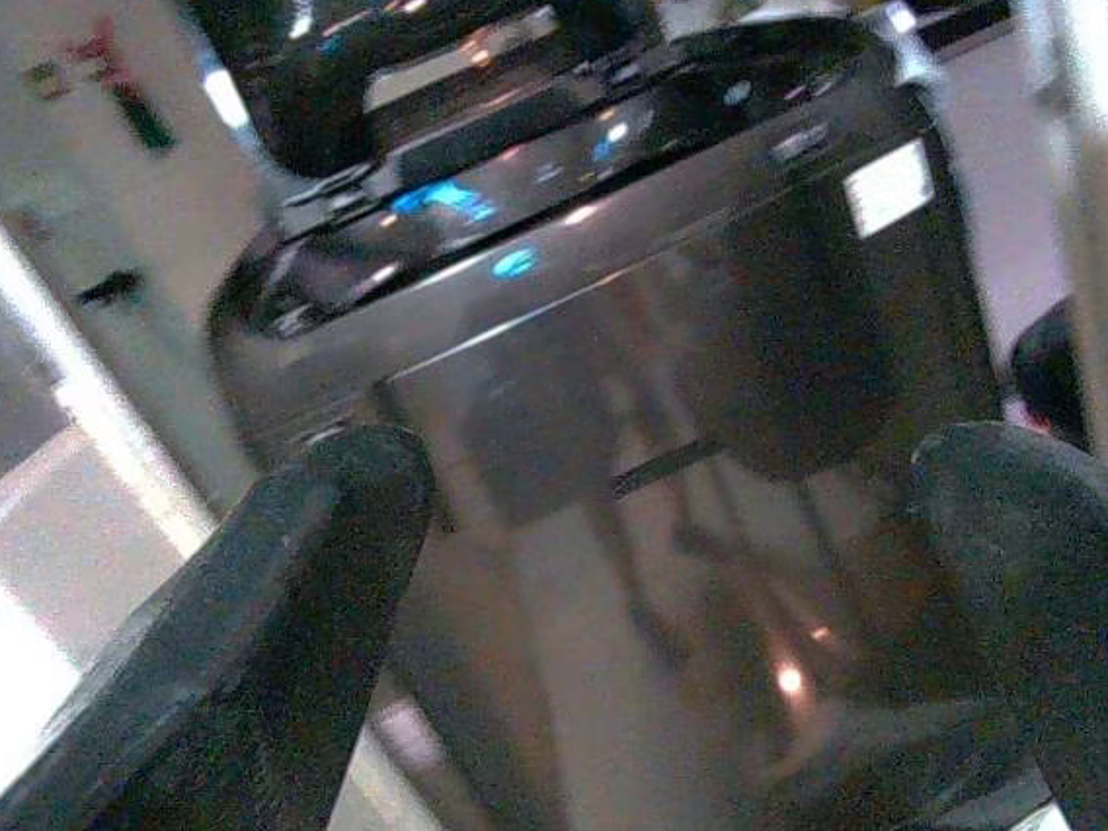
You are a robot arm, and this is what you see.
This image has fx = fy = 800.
In this image, is the white label narrower than 2.1 cm? Return JSON.
Answer: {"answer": false}
